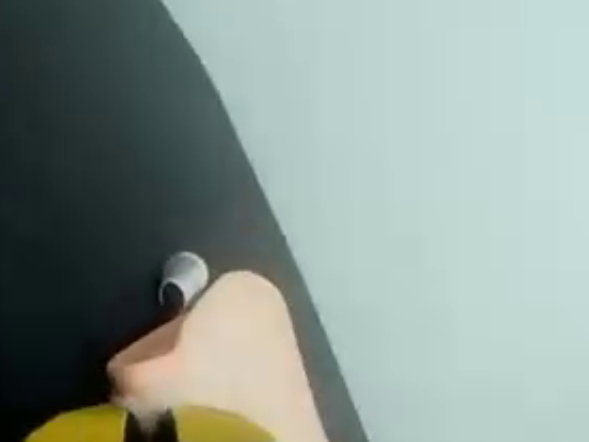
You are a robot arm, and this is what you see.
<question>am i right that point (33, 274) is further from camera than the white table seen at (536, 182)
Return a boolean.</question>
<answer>false</answer>
